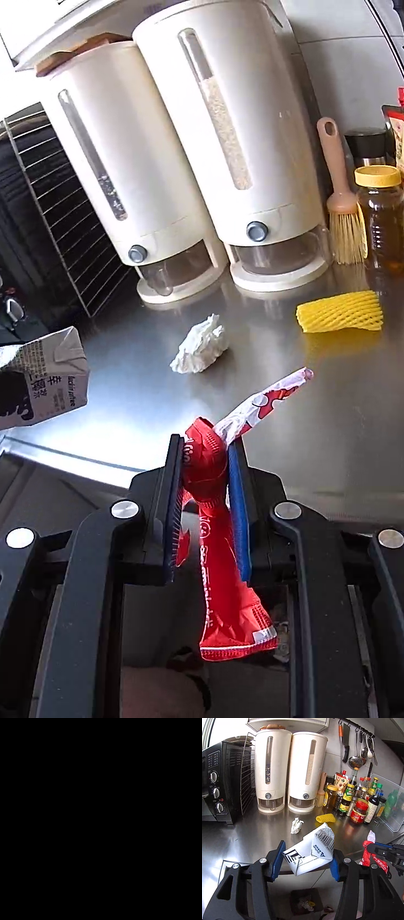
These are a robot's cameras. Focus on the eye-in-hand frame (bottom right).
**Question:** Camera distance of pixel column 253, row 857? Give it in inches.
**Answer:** 9.7 in.

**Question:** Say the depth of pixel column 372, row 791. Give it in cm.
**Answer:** 51.7 cm.

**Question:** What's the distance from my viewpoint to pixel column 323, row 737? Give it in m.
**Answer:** 0.283 m.

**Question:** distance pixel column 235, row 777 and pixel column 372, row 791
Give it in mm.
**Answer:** 805 mm.

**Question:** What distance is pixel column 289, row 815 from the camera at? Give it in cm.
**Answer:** 45.6 cm.

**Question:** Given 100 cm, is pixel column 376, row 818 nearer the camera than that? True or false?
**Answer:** True.

